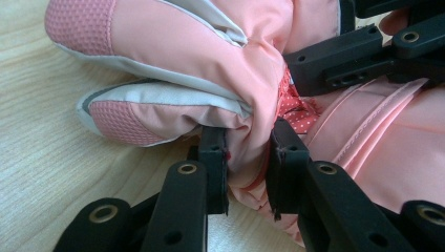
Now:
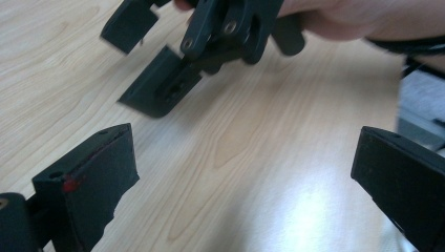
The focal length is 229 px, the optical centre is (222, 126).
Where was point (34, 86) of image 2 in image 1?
[29, 111]
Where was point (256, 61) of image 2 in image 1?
moved
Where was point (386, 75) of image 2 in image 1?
out of view
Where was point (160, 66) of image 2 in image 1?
moved
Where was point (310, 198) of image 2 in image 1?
out of view
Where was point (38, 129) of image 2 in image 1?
[32, 218]
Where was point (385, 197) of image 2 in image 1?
on the gripper
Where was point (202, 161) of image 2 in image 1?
out of view
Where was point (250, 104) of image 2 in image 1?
hidden
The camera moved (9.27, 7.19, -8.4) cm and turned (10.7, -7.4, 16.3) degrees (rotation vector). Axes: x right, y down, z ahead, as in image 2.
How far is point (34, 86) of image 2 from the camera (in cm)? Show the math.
Match in image 1: (29, 111)
Lens distortion: small
Corrected for the turn = (29, 111) rotated by (-10.7, 7.4, -16.3) degrees = (80, 200)
Parallax in y = 200 − 86 = 114 px
Pixels from centre = 200 − 126 = 74 px
Depth = (focal length × move down − pixels from centre × move ahead) ÷ parallax = (229 × 7.19 − 74 × (-8.4)) ÷ 114 = (1646.51 − (-621.6)) ÷ 114 = 2268.11 ÷ 114 = 19.9 cm
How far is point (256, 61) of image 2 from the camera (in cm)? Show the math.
Match in image 1: it moved, so can't triangulate
Depth ≈ 10.3 cm
